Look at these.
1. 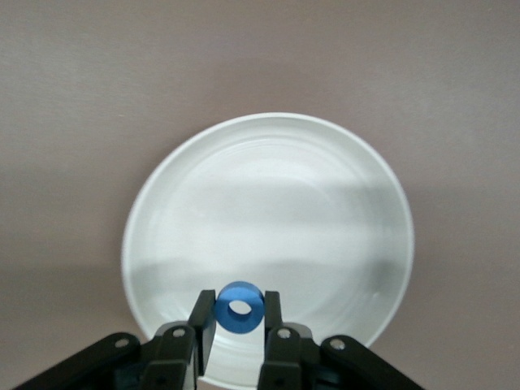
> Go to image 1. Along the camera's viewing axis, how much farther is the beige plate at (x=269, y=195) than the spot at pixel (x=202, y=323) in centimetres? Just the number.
9.5
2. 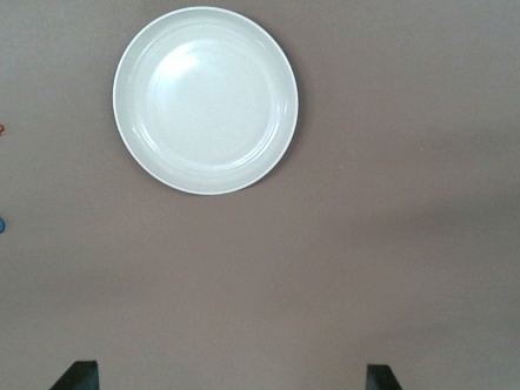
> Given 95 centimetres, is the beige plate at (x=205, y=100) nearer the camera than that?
Yes.
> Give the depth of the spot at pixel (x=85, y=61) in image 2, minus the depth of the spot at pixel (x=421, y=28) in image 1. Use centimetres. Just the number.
28.1
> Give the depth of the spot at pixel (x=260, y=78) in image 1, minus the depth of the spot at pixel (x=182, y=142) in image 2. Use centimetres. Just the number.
-30.5
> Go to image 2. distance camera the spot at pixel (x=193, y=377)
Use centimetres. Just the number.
61.8
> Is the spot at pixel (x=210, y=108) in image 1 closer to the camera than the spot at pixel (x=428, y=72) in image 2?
Yes.
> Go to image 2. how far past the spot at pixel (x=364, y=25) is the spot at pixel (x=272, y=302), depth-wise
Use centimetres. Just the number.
9.4
